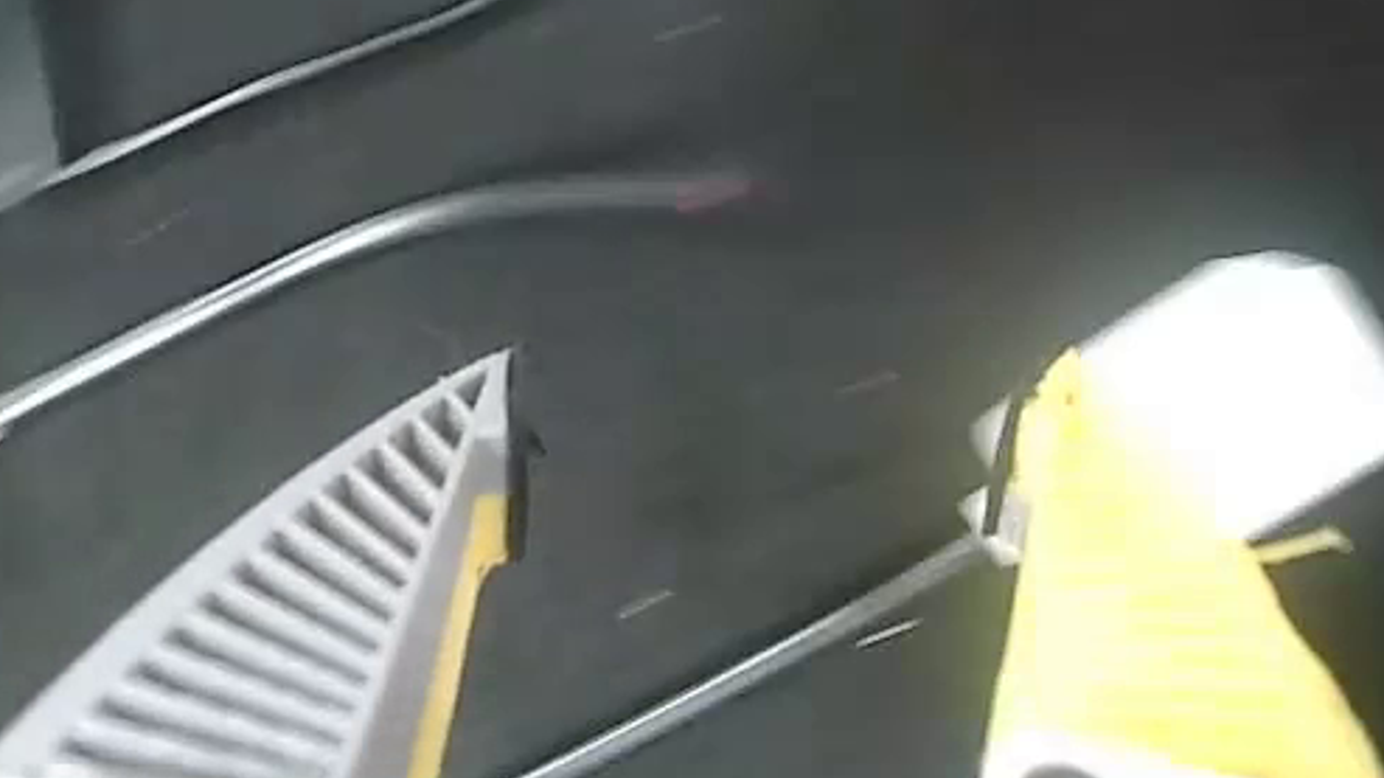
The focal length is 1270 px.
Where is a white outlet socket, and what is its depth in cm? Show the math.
Position in the image: (1253, 377)
Endpoints: (1190, 276), (1333, 494)
Size in the image = √((1333 - 1190)² + (494 - 276)²) = 261 px
Real size ≈ 3.9 cm
Distance from the camera = focal length × real size / size in the image = 1270 × 3.9 / 261 = 19.0 cm
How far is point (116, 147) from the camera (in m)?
0.203
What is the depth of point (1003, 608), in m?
0.201
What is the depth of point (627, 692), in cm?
20.4
